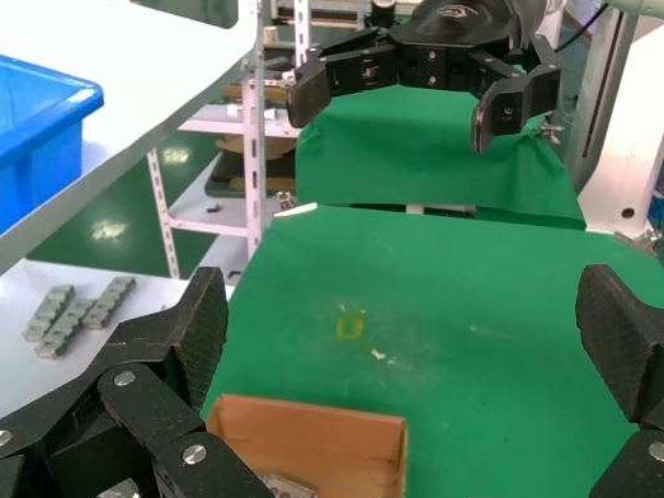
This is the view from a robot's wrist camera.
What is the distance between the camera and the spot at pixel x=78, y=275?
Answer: approximately 95.1cm
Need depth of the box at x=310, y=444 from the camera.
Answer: approximately 53.1cm
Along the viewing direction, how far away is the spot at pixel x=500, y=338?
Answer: approximately 68.9cm
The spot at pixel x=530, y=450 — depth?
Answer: approximately 55.5cm
